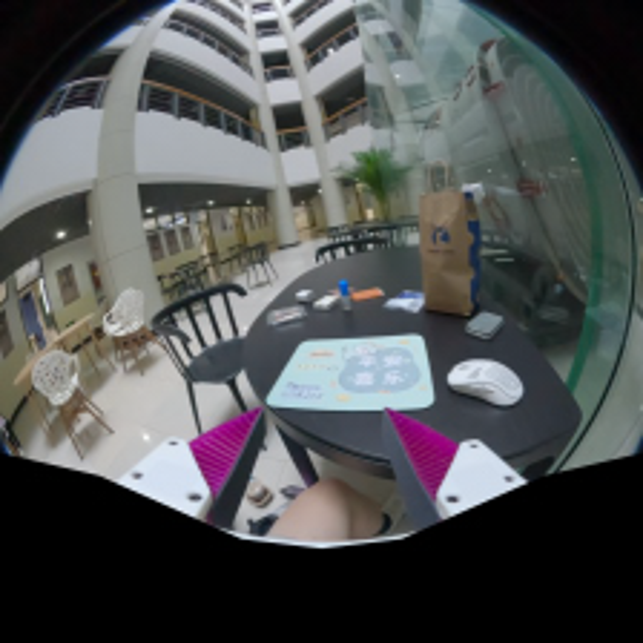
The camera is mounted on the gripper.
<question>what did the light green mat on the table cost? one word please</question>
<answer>unknown</answer>
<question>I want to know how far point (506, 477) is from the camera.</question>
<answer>6.1 centimeters</answer>
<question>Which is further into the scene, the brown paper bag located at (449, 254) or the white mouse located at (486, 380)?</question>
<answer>the brown paper bag</answer>
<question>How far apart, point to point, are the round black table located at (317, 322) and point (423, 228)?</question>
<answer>35.6 centimeters</answer>
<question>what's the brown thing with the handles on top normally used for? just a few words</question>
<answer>carrying shopping or takeaway</answer>
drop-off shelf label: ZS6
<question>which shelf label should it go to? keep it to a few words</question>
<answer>shelf ZS6</answer>
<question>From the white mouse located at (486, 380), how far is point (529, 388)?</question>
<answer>9.4 centimeters</answer>
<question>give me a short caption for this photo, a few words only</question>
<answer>dark table in a bright atrium</answer>
